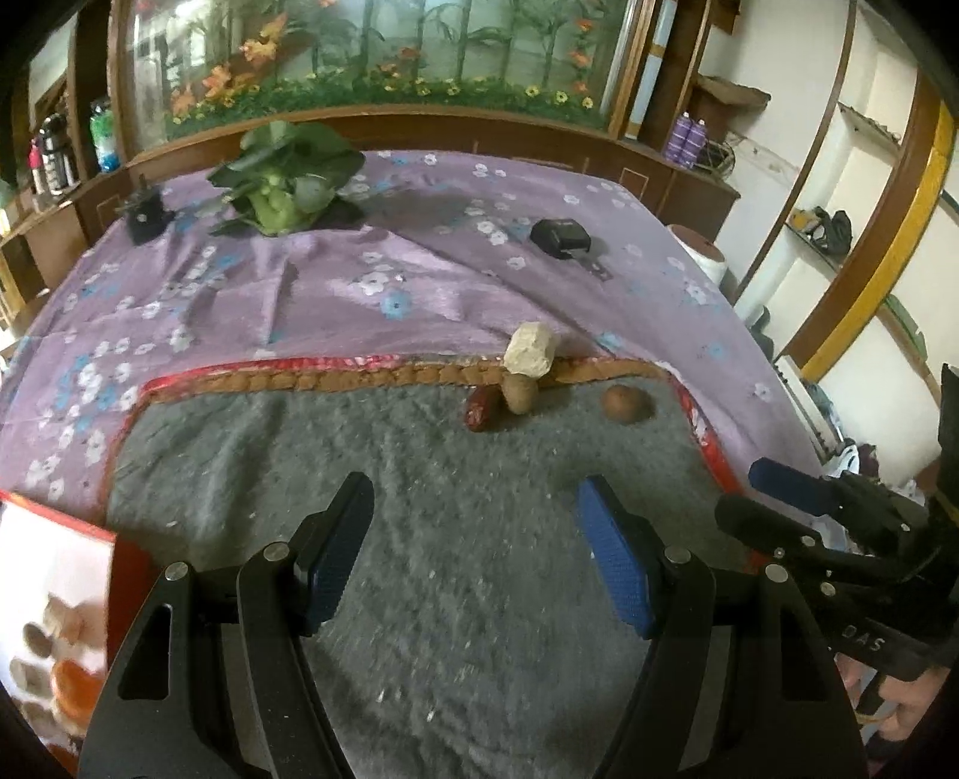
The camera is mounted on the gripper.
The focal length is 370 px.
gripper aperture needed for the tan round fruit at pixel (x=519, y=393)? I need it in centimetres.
About 2.0 cm.

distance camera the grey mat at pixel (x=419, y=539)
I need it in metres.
About 0.162 m.

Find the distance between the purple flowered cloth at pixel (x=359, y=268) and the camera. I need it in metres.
About 0.282 m.

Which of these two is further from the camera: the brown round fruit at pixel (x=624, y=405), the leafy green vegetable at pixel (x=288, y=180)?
The leafy green vegetable.

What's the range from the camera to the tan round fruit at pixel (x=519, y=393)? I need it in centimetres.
About 20.1 cm.

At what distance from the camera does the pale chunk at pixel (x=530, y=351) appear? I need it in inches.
About 8.3 in.

